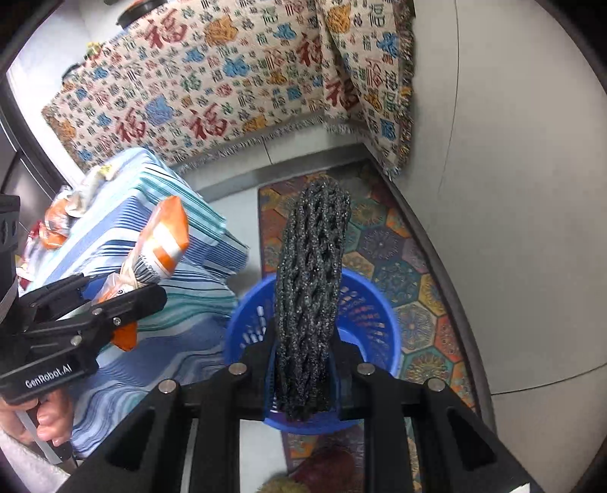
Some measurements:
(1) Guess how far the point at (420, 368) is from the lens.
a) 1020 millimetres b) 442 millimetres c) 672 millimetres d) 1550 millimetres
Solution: b
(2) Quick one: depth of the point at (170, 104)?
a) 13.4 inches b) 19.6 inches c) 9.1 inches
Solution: b
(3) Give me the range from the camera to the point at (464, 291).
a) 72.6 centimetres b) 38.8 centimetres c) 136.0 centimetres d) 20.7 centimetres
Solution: b
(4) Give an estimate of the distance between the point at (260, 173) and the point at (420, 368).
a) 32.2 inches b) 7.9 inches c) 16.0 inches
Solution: a
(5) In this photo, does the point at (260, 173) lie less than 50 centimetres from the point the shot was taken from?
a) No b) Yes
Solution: a
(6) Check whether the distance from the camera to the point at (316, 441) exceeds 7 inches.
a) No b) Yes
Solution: b
